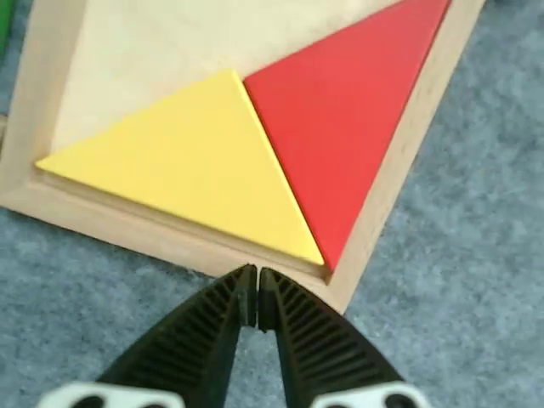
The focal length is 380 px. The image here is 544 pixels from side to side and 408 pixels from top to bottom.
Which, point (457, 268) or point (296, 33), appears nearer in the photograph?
point (296, 33)

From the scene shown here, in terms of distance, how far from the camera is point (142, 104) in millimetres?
122

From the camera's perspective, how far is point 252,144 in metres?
0.123

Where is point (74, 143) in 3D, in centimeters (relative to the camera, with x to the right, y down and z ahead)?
(-6.6, -1.9, 12.2)

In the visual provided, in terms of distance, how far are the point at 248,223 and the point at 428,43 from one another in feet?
0.258

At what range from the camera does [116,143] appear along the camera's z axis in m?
0.122

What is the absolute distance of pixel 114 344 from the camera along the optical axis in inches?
5.62

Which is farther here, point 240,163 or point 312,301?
point 240,163

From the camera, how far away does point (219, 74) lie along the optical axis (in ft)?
0.393

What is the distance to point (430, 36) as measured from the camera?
0.378ft

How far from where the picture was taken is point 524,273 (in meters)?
0.143

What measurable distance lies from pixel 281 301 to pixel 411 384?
0.270 ft

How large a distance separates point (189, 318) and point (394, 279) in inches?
3.12

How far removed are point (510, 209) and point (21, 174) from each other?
0.537 ft

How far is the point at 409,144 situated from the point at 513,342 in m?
0.092

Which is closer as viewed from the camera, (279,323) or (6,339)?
(279,323)

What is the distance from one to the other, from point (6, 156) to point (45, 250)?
3.5cm

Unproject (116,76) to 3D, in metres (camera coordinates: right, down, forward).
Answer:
(-0.052, -0.040, 0.120)

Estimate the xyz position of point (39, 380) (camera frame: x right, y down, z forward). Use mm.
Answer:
(-92, 67, 145)

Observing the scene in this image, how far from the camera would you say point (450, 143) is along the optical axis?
0.131m

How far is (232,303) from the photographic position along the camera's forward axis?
0.335 ft
